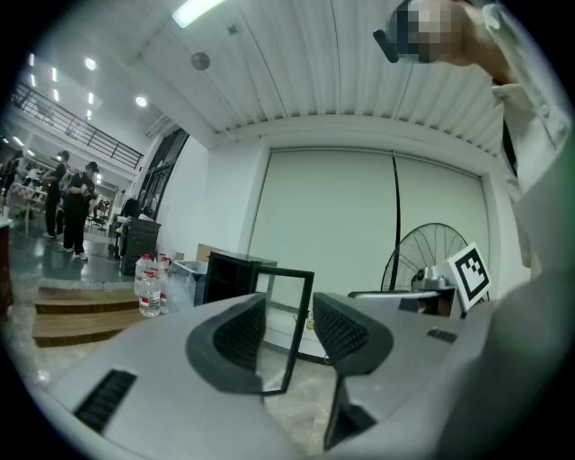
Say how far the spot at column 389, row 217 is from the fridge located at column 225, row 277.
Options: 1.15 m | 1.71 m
1.71 m
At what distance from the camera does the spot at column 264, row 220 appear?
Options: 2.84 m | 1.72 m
1.72 m
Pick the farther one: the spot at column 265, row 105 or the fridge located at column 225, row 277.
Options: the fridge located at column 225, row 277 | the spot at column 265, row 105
the spot at column 265, row 105
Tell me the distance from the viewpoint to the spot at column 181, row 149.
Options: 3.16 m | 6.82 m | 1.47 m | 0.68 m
3.16 m
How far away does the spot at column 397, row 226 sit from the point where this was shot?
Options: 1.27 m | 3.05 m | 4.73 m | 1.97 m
1.27 m
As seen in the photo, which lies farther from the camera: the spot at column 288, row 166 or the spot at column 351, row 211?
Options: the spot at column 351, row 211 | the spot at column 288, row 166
the spot at column 288, row 166
